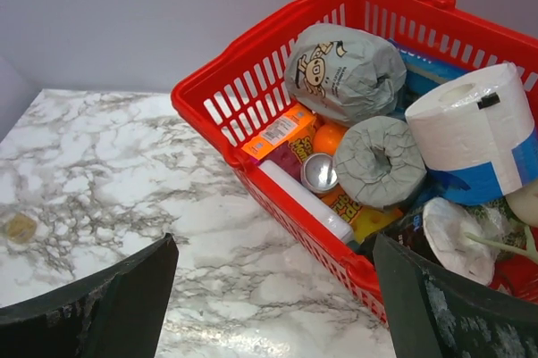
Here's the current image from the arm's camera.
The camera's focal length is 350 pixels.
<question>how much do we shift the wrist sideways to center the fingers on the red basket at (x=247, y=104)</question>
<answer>Left by 4.7 centimetres.</answer>
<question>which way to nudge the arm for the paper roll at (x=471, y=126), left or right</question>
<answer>Right.</answer>
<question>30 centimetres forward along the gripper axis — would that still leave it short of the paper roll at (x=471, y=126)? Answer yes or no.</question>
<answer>No.</answer>
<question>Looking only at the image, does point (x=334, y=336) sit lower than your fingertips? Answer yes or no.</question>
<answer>Yes.</answer>
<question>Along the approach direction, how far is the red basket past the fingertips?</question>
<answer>32.5 centimetres.</answer>
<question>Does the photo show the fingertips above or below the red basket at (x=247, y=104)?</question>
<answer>Below.</answer>
